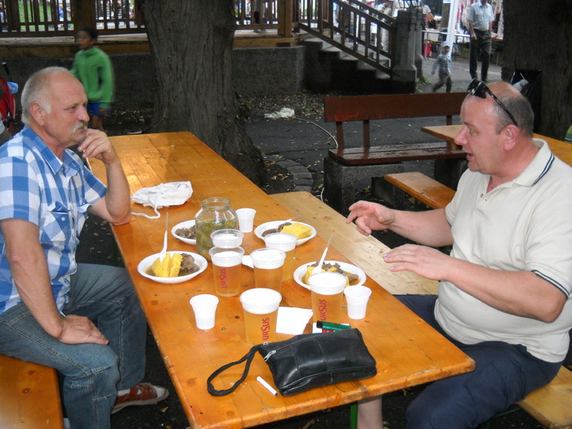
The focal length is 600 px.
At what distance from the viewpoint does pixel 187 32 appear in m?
6.43

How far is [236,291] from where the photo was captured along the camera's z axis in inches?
93.7

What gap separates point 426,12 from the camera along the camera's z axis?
71.8ft

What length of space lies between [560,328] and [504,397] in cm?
37

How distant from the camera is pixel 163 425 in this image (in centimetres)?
323

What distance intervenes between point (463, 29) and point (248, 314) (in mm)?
23524

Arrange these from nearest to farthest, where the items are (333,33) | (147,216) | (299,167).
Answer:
(147,216) → (299,167) → (333,33)

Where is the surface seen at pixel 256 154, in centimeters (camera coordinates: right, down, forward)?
(-34, -71, 716)

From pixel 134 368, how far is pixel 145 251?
32.7 inches

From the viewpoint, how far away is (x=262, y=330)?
79.4 inches

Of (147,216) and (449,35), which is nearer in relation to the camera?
(147,216)

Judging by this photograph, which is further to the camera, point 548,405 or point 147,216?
point 147,216

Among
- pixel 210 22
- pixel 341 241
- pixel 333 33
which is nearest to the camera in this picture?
pixel 341 241

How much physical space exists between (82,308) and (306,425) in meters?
1.35

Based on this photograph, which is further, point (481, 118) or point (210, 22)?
point (210, 22)

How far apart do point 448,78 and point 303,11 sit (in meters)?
4.23

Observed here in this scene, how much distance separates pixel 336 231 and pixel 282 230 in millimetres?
1361

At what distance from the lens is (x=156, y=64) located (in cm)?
661

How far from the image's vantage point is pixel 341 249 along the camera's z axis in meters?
3.85

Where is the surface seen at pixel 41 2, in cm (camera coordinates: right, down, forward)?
(-556, -482, 1370)

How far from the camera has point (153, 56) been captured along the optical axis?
660cm

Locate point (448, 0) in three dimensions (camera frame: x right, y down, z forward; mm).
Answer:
(6444, -8506, 23969)

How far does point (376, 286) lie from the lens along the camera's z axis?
250 cm
